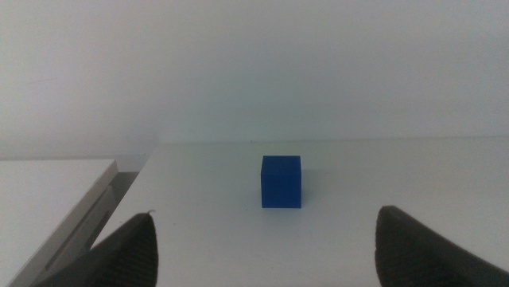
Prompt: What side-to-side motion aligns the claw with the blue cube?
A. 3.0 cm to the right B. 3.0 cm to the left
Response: A

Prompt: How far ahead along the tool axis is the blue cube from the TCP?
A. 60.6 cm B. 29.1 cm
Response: B

